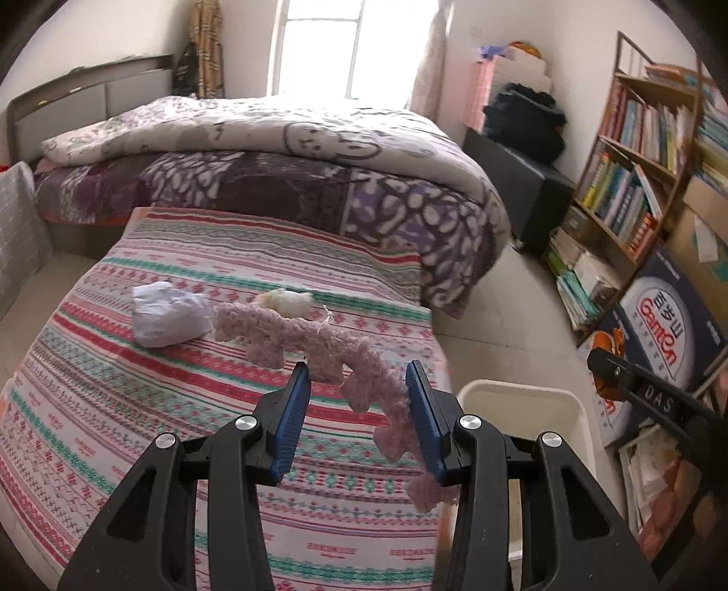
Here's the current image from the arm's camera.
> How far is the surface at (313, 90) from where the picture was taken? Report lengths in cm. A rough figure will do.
199cm.
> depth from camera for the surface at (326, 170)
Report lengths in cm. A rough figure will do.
50cm.
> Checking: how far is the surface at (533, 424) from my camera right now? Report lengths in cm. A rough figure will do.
34cm.
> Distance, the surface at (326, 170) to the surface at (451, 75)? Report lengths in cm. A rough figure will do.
214cm.
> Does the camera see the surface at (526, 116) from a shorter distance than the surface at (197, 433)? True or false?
False.
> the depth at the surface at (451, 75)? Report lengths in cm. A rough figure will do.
165cm.
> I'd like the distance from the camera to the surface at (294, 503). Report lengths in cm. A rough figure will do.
20cm.
